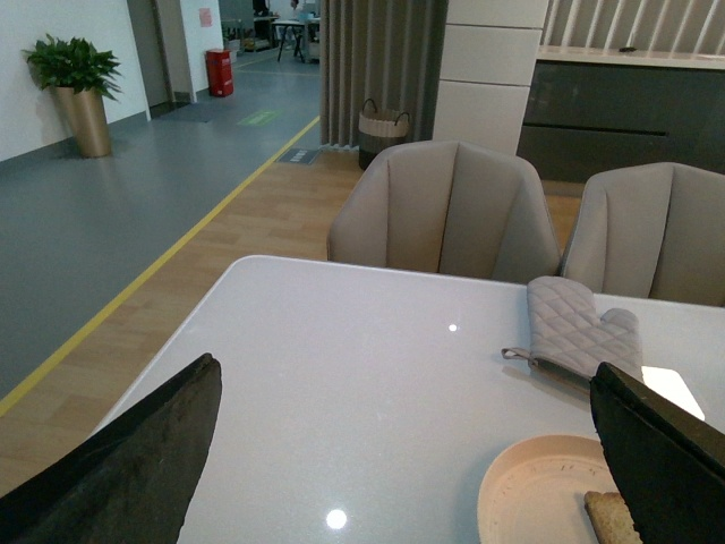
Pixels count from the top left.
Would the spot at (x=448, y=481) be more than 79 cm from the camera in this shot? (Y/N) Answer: N
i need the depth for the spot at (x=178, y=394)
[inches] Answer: The spot at (x=178, y=394) has a depth from the camera of 3.3 in.
